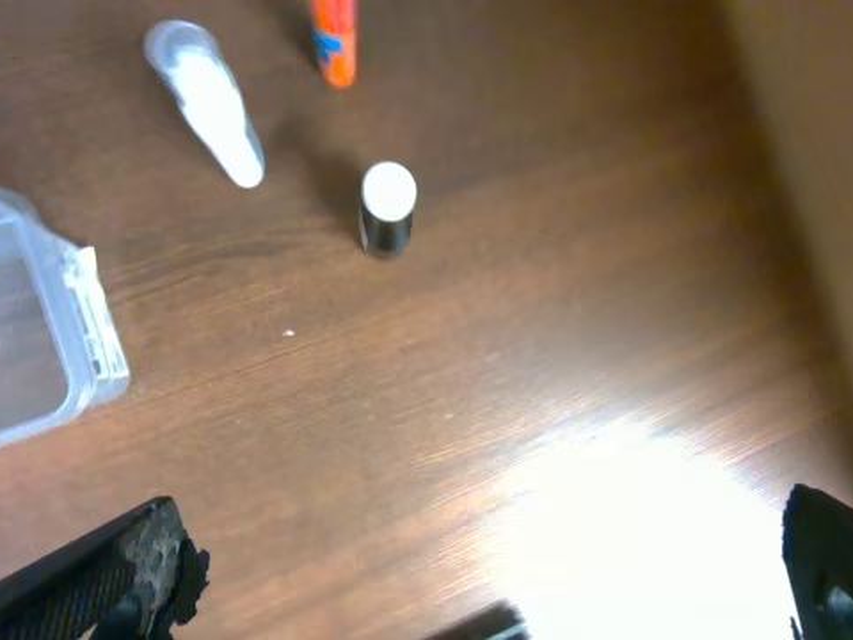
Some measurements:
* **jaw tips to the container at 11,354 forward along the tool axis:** 10.8 inches
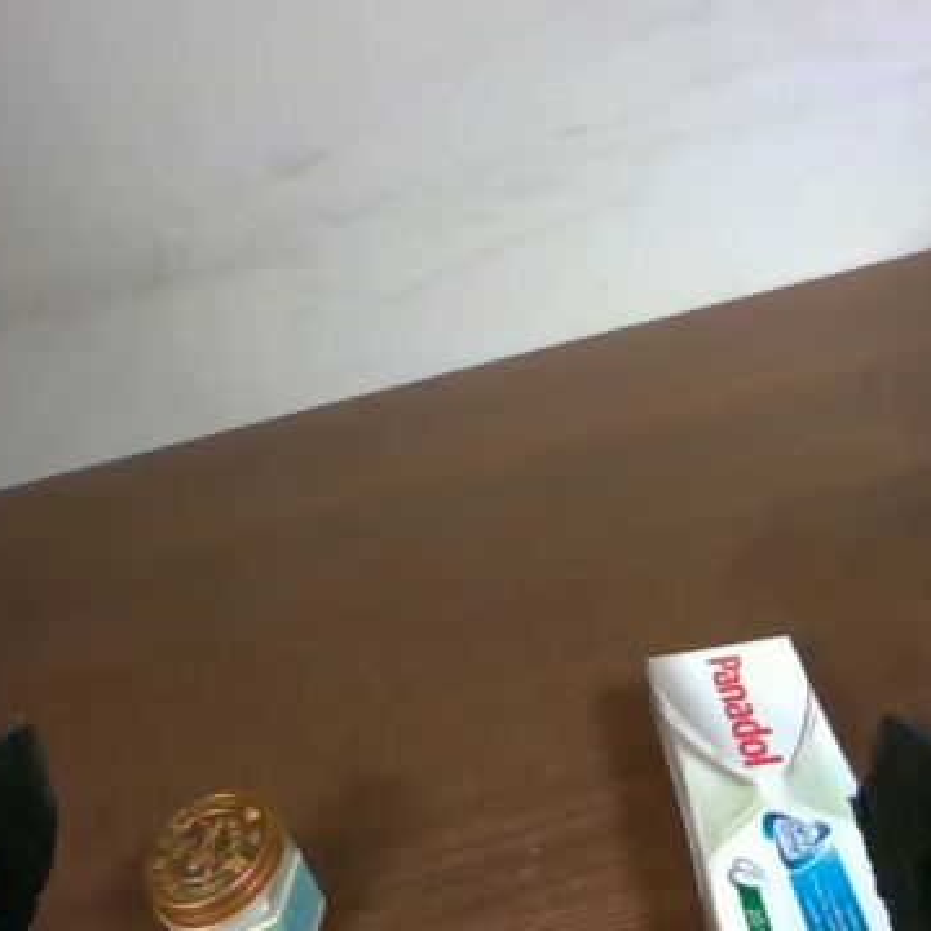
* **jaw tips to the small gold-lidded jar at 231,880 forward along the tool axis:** 3.4 inches
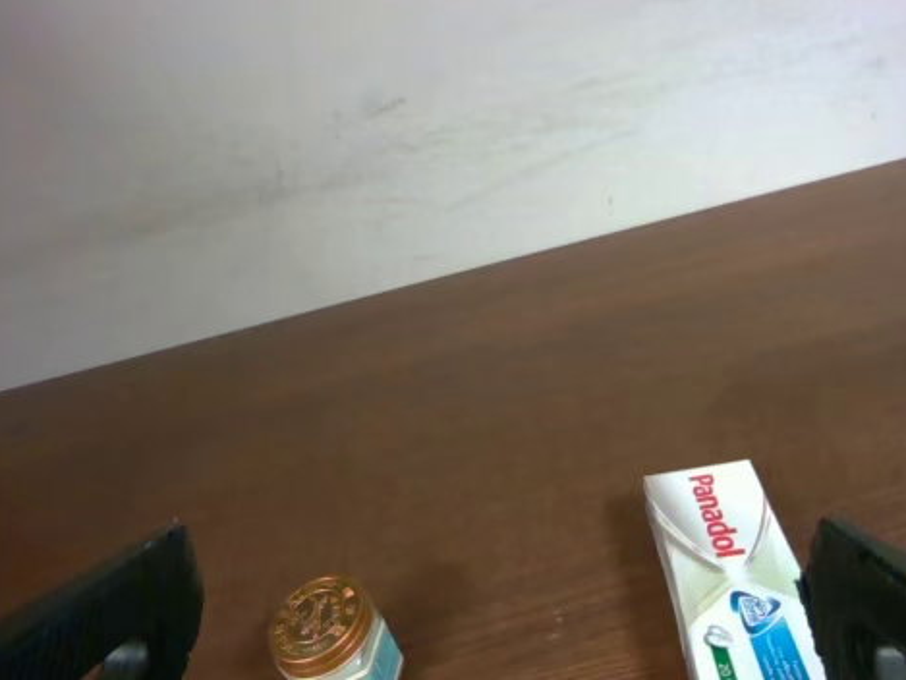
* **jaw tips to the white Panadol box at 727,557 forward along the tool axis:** 4.5 inches
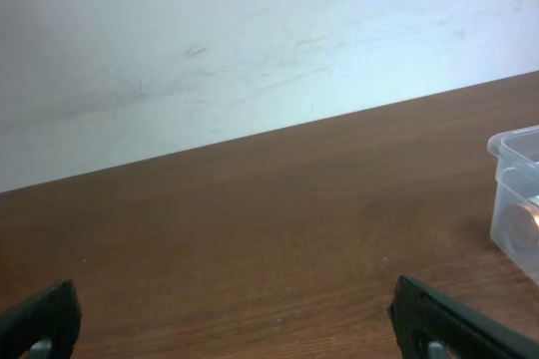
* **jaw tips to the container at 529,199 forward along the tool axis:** 5.2 inches
